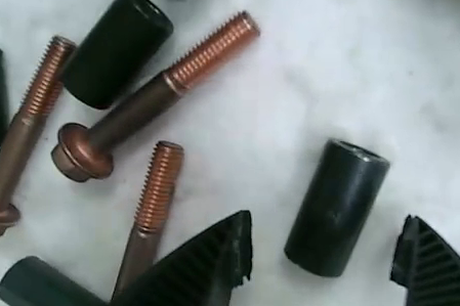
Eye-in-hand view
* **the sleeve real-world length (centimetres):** 3.5
